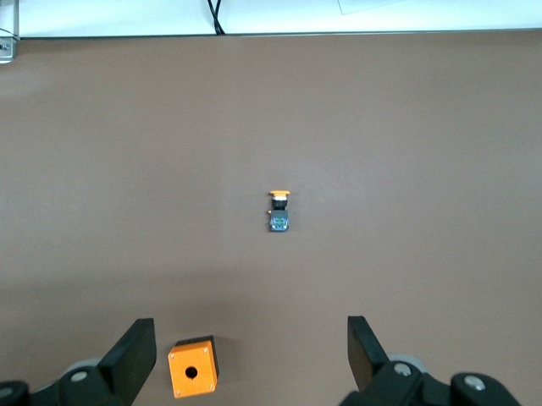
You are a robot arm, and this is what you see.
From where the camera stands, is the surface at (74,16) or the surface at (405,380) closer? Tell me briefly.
The surface at (405,380), by the look of it.
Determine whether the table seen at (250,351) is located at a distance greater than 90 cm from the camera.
Nope
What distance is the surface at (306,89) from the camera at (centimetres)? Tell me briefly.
66.0 cm or so.
